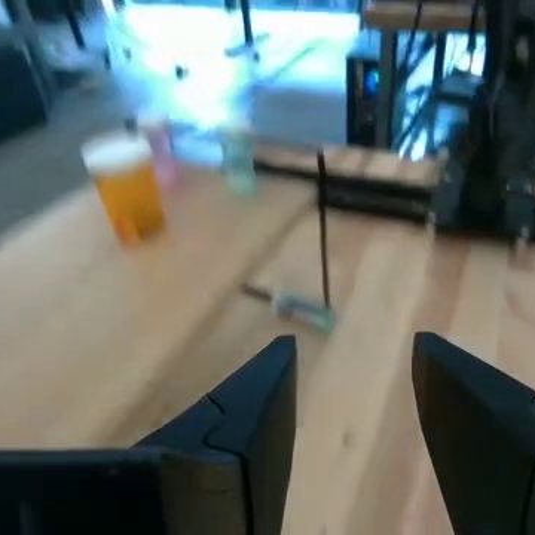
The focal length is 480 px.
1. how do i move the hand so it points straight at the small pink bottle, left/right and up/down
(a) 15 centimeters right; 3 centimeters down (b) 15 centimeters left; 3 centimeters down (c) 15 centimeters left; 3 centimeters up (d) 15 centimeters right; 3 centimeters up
c
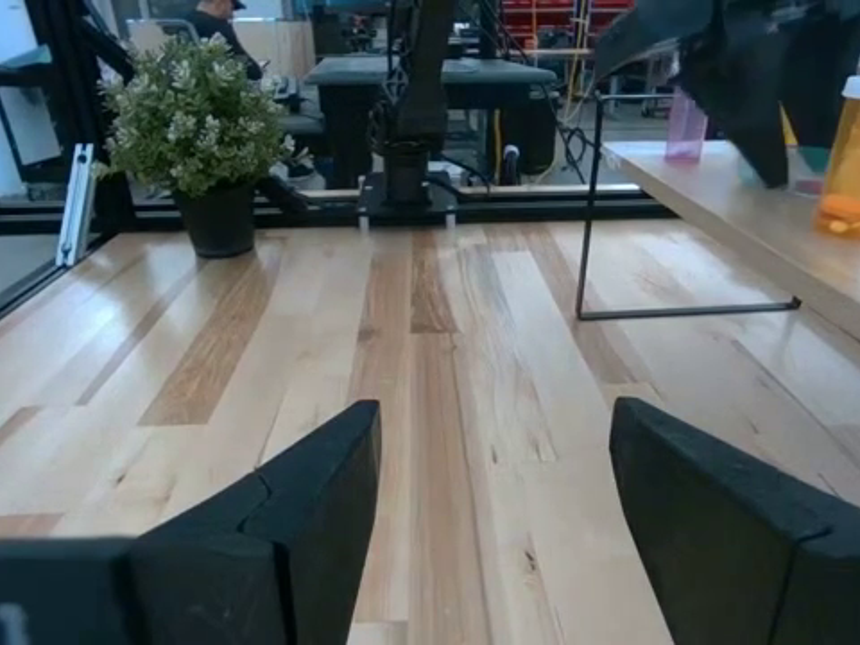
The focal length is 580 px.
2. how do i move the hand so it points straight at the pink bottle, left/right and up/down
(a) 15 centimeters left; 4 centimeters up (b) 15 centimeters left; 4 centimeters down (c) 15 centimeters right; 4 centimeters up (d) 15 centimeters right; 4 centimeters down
c
